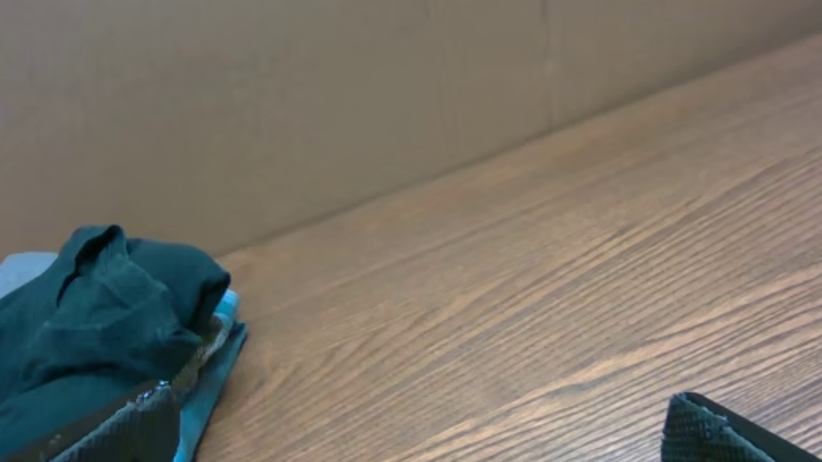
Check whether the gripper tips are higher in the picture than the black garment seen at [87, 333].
no
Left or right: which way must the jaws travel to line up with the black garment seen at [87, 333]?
left
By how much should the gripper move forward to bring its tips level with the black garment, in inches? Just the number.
6.7
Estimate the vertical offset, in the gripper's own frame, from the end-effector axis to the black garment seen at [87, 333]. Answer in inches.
4.5 down
